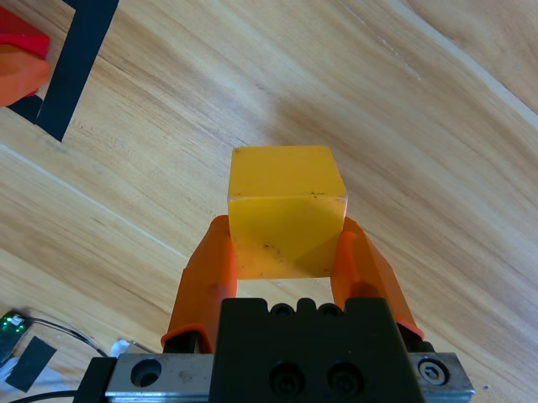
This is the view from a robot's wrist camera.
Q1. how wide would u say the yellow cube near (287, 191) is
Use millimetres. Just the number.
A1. 42

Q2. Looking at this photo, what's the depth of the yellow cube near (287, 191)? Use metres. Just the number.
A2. 0.118

